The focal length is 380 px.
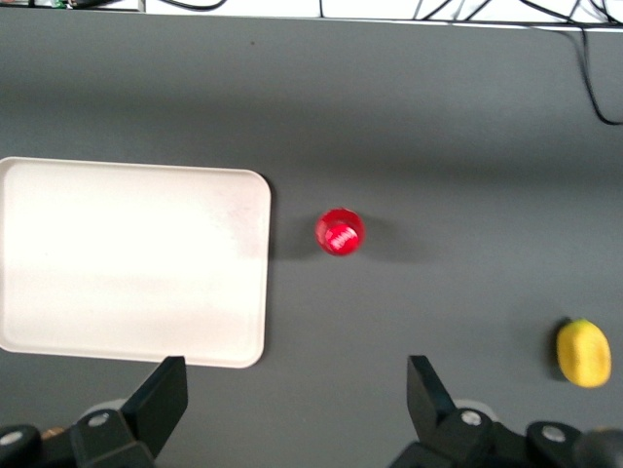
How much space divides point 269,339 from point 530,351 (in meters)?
0.360

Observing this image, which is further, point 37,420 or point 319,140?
point 37,420

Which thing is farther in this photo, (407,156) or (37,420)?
(37,420)

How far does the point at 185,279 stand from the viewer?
0.512 metres

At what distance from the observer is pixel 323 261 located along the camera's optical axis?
0.508 metres

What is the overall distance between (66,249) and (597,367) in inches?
27.99

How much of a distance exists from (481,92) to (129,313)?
56.1 cm

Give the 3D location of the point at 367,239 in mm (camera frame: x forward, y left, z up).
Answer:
(506, -69, -7)

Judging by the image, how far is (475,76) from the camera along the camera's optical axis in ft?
1.607

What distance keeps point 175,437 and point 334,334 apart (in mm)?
270

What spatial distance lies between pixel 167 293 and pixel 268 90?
1.007 feet

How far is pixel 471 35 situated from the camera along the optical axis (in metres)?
0.487

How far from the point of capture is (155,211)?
0.506 meters

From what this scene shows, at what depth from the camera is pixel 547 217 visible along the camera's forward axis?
1.643 feet

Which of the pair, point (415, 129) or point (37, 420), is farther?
point (37, 420)

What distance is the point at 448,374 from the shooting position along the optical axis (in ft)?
1.697

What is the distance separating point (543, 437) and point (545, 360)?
51.8 centimetres

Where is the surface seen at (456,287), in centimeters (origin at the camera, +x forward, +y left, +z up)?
(50.9, -19.0, -7.1)

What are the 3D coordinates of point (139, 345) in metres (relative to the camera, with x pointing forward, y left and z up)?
(0.520, 0.246, -0.155)

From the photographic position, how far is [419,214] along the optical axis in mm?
503

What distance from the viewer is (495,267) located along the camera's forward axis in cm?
50.6
